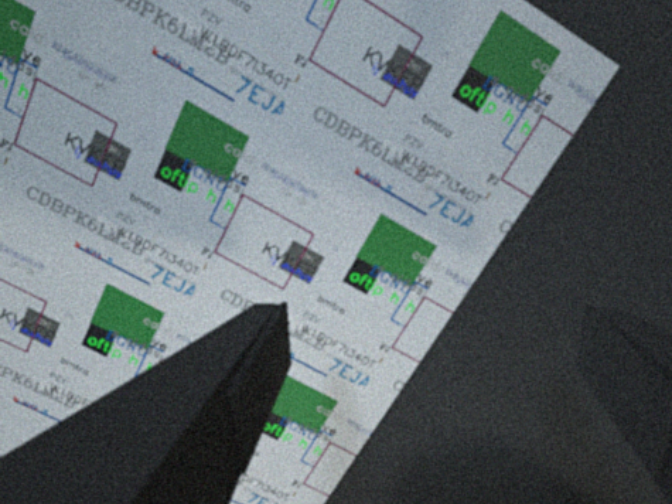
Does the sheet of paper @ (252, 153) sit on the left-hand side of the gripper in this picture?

yes

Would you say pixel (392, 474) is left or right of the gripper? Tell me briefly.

Hmm, left.

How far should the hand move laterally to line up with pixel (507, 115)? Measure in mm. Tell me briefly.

Something like 25 mm right.

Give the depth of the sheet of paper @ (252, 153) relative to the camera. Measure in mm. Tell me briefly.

Estimated at 142 mm.

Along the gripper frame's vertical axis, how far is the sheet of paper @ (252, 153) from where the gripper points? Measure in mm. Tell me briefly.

Around 41 mm up, I think.

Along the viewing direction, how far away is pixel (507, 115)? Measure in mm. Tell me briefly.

Close to 138 mm.

